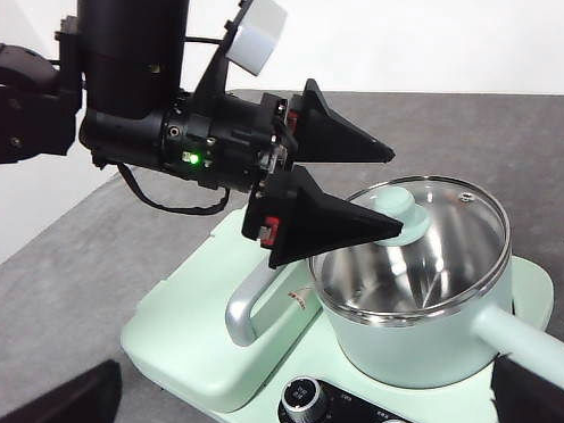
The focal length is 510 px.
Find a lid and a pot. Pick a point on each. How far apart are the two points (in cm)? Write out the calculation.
Lid: pixel (464, 218), depth ≈ 39.3 cm
Pot: pixel (394, 326), depth ≈ 35.6 cm
Offset across the image ≈ 9.8 cm
Depth offset = 39.3 − 35.6 = 3.7 cm
Distance = √(offset across the image² + depth offset²) = √(9.8² + 3.7²) = 10.5 cm
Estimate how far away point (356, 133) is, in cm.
39.0
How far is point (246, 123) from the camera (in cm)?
32.4
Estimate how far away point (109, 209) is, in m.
0.894
